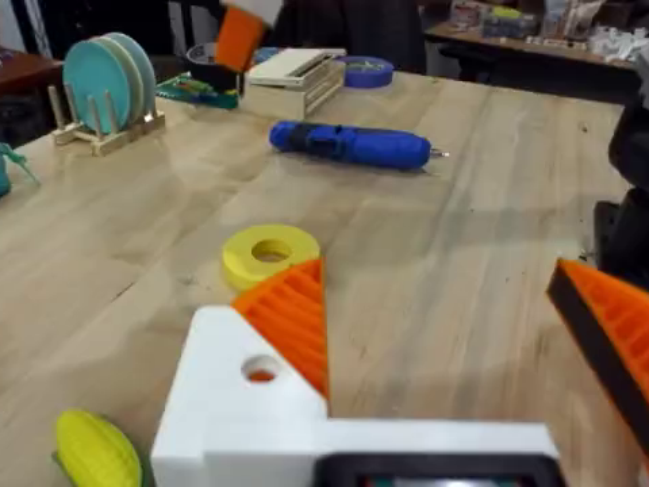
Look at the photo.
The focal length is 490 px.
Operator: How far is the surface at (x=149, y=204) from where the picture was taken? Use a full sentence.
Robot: In this image, the depth of the surface at (x=149, y=204) is roughly 54.4 cm.
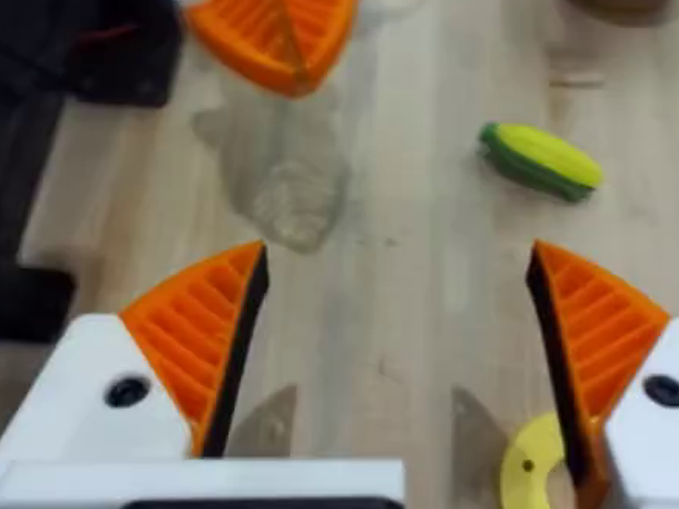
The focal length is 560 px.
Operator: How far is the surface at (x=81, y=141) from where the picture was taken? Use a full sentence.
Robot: In this image, the depth of the surface at (x=81, y=141) is roughly 42.0 cm.
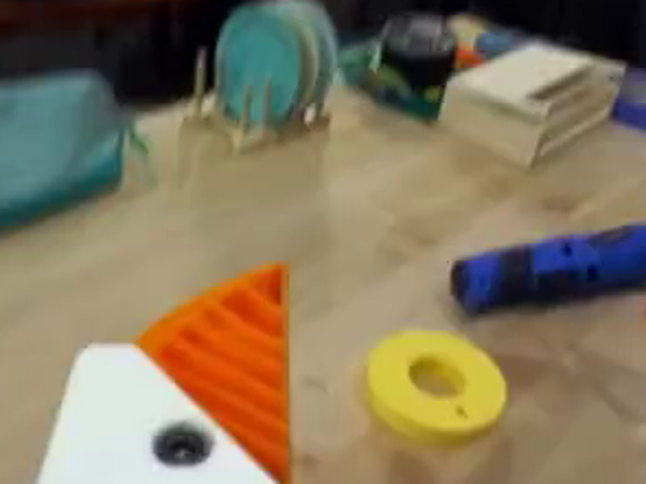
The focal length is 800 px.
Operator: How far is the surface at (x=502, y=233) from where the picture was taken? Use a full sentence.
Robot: In this image, the depth of the surface at (x=502, y=233) is roughly 69.8 cm.
